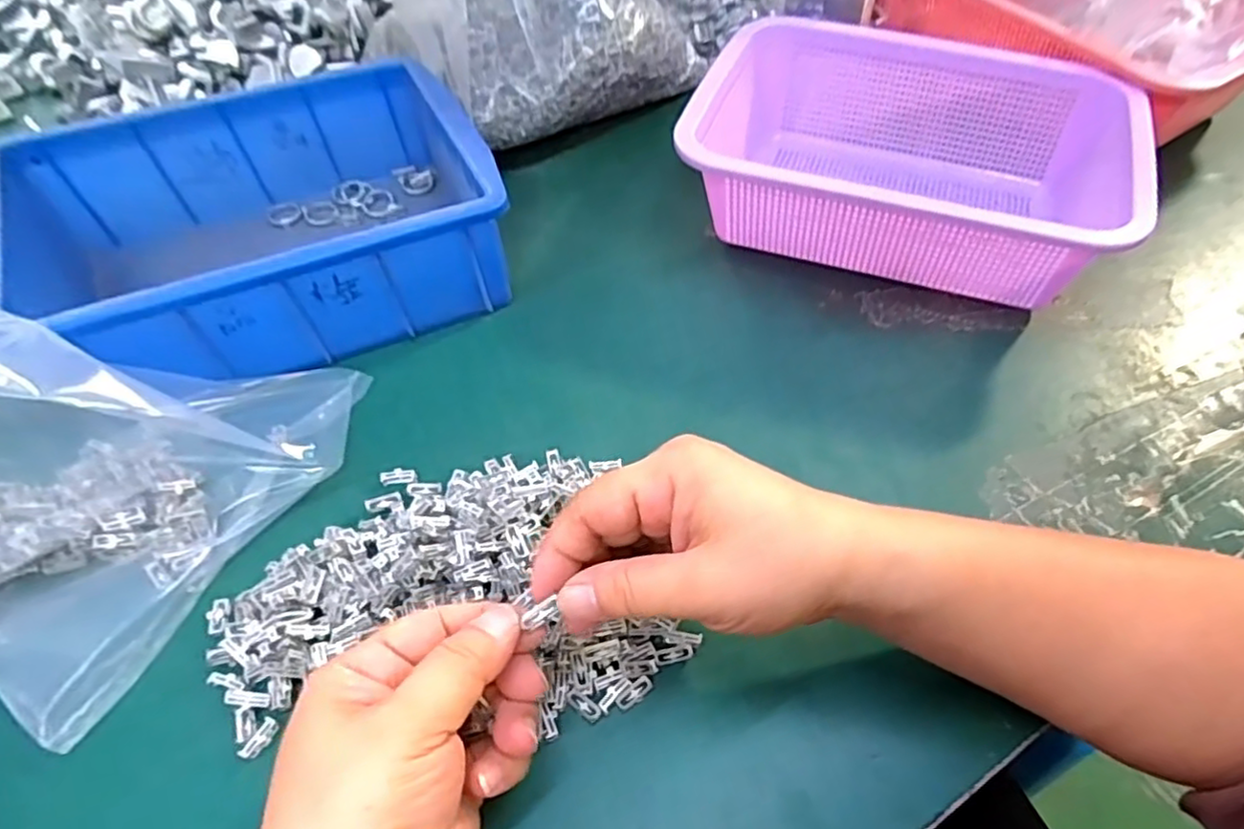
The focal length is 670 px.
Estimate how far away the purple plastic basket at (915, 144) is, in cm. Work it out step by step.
Endpoints: (677, 120), (1156, 214)
True size ≈ 32.1 cm
Apparent size = √((1156 - 677)² + (214 - 120)²) = 488 px
Distance = focal length × true size / apparent size = 670 × 32.1 / 488 = 44.1 cm
